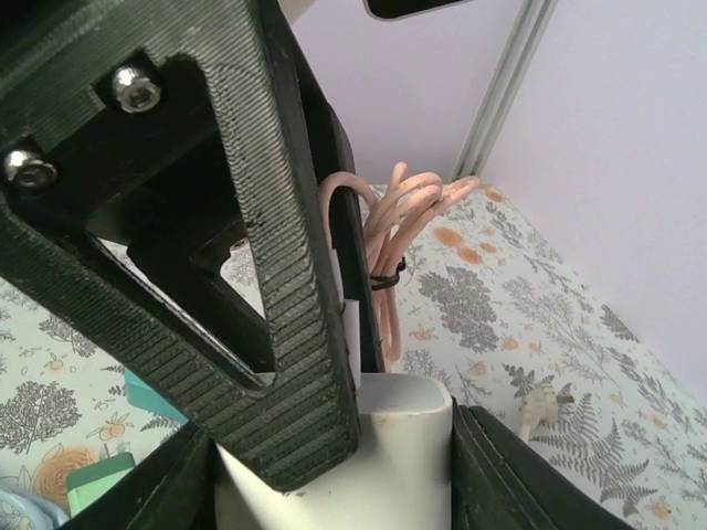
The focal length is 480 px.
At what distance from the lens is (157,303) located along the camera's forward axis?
73mm

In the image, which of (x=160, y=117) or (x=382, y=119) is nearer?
(x=160, y=117)

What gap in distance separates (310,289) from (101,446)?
34.3 centimetres

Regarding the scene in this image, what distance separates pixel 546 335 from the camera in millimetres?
529

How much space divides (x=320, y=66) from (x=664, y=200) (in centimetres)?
42.5

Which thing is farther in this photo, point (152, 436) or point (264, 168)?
point (152, 436)

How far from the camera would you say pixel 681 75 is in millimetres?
494

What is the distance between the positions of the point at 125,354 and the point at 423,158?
734 mm

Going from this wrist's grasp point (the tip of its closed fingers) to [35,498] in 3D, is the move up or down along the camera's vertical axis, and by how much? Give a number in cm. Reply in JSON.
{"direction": "down", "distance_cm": 11.5}

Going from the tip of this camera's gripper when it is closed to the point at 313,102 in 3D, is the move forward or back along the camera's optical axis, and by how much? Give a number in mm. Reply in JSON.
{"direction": "forward", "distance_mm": 23}

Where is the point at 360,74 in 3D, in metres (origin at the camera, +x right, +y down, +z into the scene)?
(0.009, -0.252, 0.629)

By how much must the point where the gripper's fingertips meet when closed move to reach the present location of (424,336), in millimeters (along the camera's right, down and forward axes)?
(75, 38, 392)

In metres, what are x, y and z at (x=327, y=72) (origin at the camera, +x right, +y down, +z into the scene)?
(-0.034, -0.249, 0.612)

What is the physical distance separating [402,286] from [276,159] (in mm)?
478

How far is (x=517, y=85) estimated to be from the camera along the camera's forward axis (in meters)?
0.699

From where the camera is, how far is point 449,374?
0.456m

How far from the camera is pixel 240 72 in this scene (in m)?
0.064

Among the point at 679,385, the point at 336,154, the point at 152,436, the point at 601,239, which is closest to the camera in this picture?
the point at 336,154

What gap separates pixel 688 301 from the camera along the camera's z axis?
1.659 feet

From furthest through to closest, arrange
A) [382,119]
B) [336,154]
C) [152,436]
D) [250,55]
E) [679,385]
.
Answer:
[382,119]
[679,385]
[152,436]
[336,154]
[250,55]

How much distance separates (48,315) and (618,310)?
24.14 inches

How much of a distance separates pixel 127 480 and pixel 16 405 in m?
0.360

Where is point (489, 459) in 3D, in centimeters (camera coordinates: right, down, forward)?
(2.1, 3.0, 7.4)

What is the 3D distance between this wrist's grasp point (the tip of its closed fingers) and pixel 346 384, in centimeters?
3.2

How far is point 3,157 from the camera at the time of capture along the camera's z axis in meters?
0.067

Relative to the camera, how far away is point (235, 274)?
49.1 centimetres
